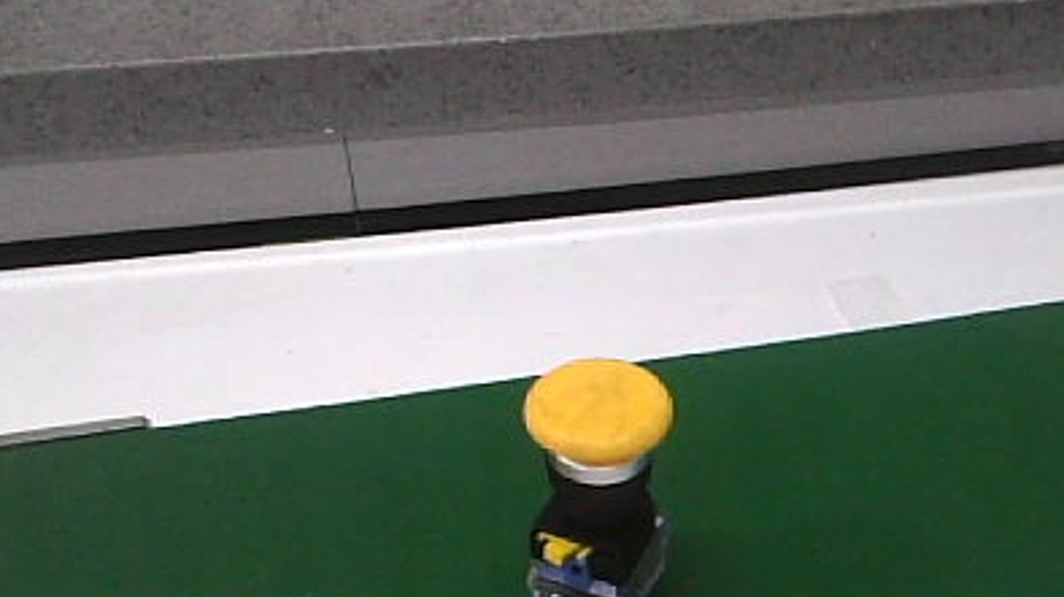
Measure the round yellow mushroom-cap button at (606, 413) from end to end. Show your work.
True span ≈ 3.7 cm
Edges: (525, 413), (671, 413)
Span in the image = 671 - 525 = 146 px
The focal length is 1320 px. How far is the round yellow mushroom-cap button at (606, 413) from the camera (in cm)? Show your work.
Distance from the camera = focal length · true span / span in the image = 1320 · 3.7 / 146 = 33.5 cm
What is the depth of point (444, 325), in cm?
59.0
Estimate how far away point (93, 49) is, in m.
0.559
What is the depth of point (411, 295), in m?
0.603
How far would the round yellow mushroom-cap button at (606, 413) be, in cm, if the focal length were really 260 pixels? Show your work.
Distance from the camera = focal length · true span / span in the image = 260 · 3.7 / 146 = 6.6 cm
